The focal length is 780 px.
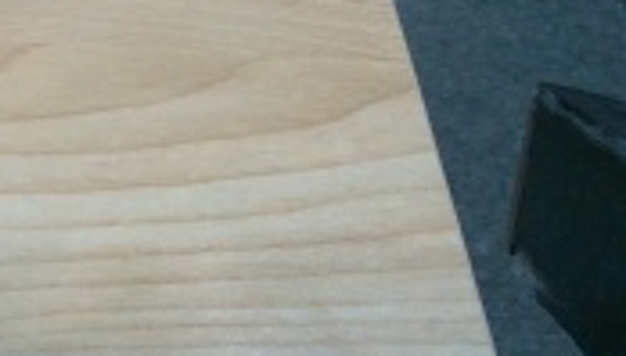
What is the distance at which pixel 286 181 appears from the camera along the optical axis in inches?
6.52

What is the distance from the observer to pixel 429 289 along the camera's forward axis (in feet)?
0.510

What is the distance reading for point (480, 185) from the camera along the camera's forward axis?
1.037 m

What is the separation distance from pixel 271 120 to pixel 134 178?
0.115 ft

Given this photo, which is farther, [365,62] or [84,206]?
[365,62]

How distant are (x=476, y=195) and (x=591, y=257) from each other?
94.7 cm

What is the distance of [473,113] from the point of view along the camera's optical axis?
1.125 meters

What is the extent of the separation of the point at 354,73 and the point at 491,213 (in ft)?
2.748

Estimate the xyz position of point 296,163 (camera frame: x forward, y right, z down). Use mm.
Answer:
(170, -4, -3)

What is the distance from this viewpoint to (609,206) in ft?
0.284

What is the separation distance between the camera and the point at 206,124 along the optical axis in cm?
17.2

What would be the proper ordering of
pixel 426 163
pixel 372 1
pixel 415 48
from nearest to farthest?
pixel 426 163
pixel 372 1
pixel 415 48

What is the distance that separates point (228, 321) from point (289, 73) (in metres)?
0.069

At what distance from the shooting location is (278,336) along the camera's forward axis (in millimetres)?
142

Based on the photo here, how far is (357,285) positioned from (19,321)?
62mm

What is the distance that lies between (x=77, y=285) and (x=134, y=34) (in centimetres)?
7.4

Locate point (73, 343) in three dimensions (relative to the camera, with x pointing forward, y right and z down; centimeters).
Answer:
(13.2, -4.1, 2.9)

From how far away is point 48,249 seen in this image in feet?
0.468

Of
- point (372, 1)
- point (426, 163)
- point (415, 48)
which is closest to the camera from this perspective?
point (426, 163)

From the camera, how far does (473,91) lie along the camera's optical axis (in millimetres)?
1155

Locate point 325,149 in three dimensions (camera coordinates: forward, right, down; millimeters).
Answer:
(174, 2, -6)

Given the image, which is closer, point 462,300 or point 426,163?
point 462,300
